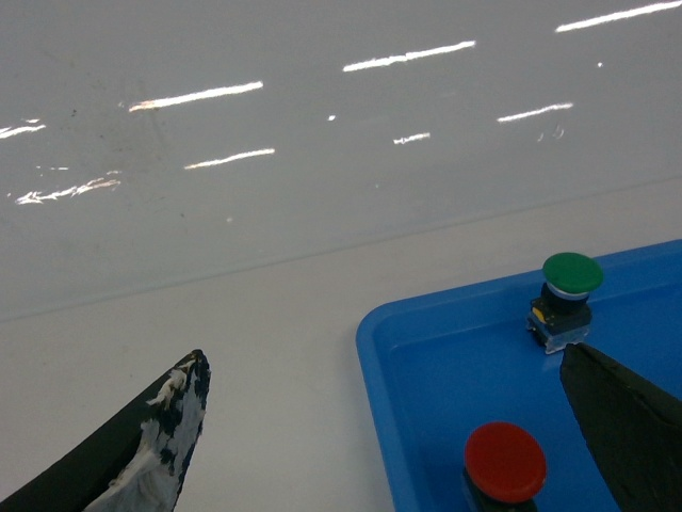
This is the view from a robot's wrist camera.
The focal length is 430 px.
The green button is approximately 1.5 inches in width.
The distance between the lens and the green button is 11.6 inches.
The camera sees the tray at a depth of 13.3 inches.
